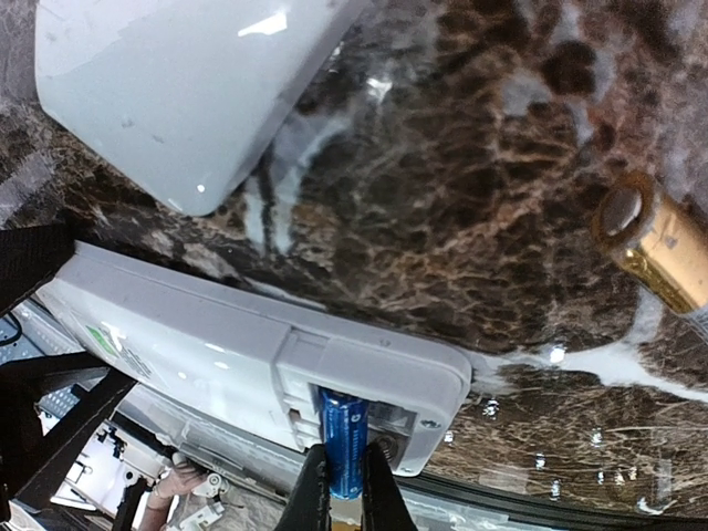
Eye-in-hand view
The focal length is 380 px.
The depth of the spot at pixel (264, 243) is 6.6 centimeters.
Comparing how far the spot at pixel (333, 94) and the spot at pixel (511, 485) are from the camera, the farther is the spot at pixel (511, 485).
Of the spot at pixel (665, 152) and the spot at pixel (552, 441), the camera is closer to the spot at pixel (665, 152).
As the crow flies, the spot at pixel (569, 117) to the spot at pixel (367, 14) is 2.3 centimeters.
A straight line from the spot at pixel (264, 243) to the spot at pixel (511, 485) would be 14.3 centimeters long.
